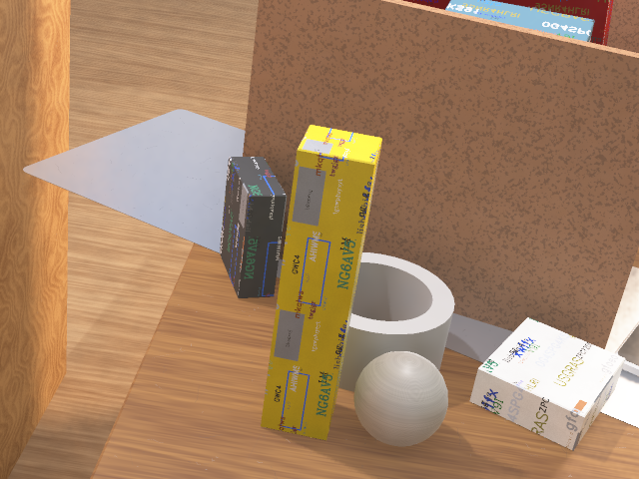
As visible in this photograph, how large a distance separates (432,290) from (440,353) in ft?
0.15

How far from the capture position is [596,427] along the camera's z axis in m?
0.62

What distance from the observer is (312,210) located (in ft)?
1.64

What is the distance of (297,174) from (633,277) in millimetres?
432

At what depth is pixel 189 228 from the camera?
78.4 cm

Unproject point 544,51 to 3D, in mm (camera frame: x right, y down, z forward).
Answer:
(148, -123, 617)

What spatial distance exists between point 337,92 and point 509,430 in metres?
0.27

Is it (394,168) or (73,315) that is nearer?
(394,168)

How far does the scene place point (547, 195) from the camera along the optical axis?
655mm

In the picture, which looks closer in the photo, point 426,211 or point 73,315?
point 426,211

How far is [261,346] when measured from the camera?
0.65 meters

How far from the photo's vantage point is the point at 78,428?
60.22 inches

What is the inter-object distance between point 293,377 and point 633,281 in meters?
0.38

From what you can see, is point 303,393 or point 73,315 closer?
point 303,393

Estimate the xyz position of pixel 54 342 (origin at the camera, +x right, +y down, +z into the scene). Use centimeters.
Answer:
(-43.6, 17.0, 154.8)

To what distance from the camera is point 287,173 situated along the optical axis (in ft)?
2.37

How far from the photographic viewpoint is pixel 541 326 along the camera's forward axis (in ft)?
2.18
